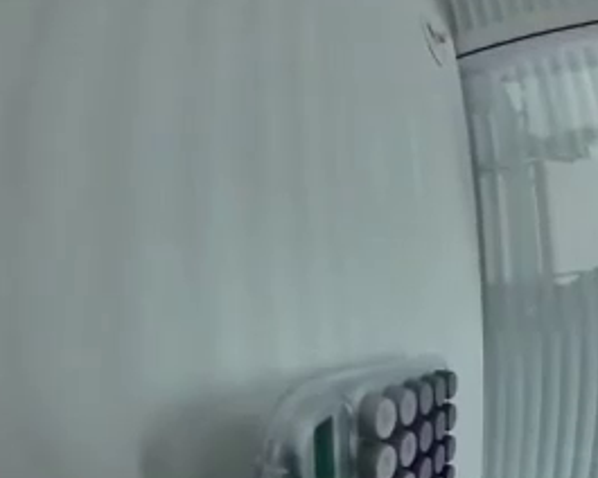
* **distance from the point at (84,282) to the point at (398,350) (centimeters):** 17
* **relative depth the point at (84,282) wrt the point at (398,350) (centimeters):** -12
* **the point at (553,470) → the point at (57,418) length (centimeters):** 46
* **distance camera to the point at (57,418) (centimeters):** 7
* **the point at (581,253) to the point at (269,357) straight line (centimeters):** 35
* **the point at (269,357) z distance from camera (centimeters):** 12
